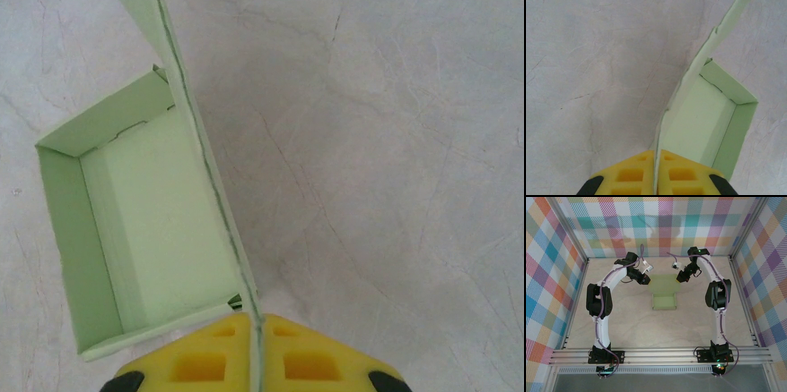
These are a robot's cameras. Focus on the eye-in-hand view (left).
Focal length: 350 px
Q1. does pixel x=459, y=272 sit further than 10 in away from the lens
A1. no

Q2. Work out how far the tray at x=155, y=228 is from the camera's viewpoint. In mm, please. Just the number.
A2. 239

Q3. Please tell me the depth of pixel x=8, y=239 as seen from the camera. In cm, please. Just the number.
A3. 28.3

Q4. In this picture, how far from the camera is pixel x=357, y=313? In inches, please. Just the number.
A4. 7.8

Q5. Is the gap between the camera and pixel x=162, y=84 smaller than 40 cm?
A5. yes

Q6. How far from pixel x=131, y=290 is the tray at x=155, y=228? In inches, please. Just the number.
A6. 1.8

